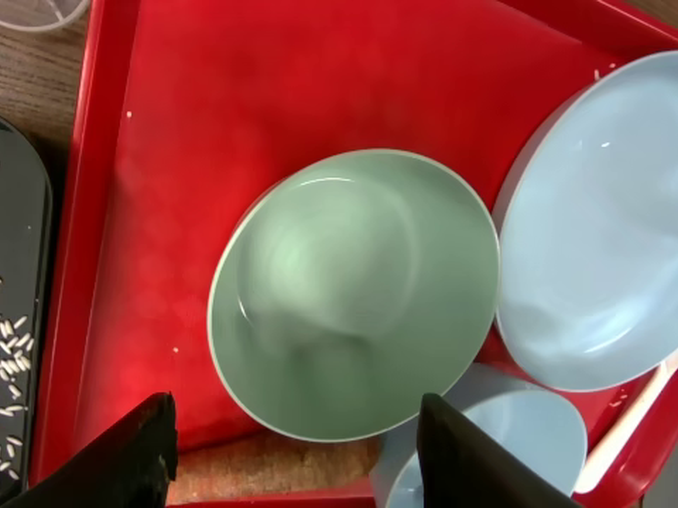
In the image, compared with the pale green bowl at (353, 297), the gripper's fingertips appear lower.
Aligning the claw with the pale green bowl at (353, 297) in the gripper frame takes 1.0 in to the right and 1.7 in down.
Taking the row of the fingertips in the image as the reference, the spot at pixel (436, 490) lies below it.
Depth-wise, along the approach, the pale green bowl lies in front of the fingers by 4.7 in.
